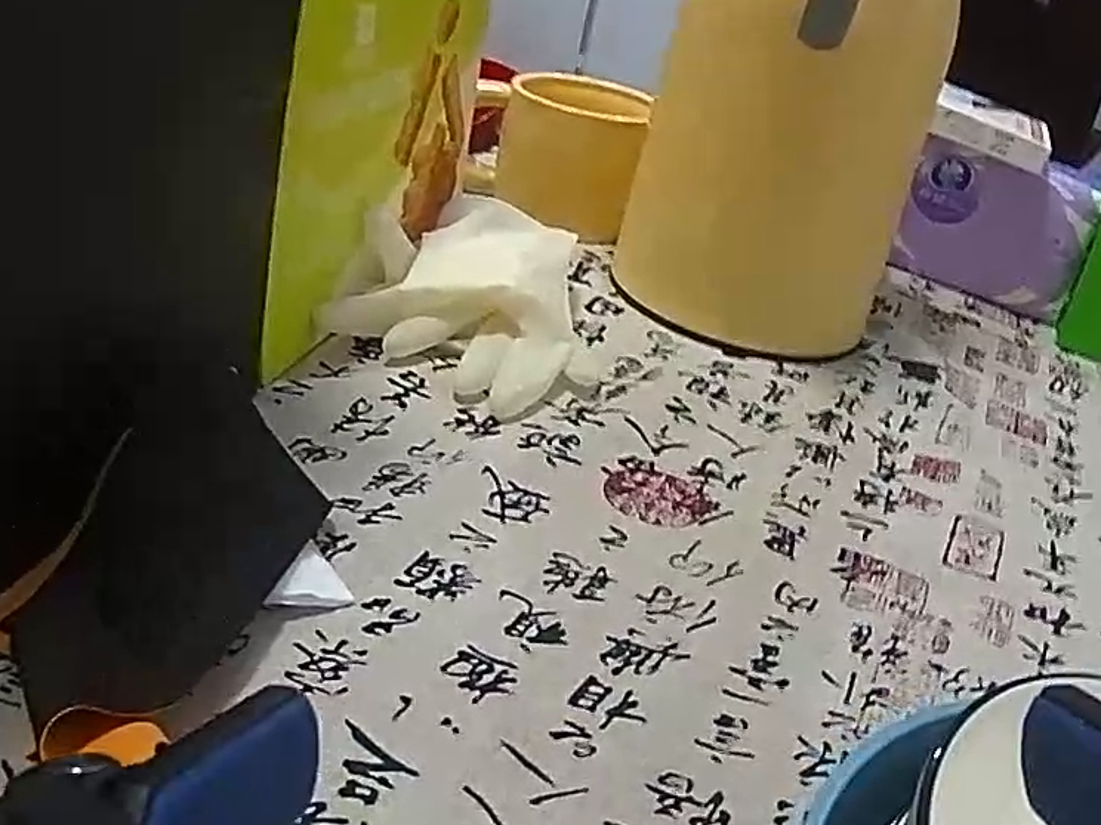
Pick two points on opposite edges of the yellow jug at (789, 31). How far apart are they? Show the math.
Real span: about 13.5 cm
Edge pixels: (685, 0), (944, 77)
Span in the image = sqrt((944 - 685)^2 + (77 - 0)^2) = 270 px
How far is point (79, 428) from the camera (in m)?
0.303
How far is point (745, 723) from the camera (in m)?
0.330
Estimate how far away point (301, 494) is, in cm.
33.9
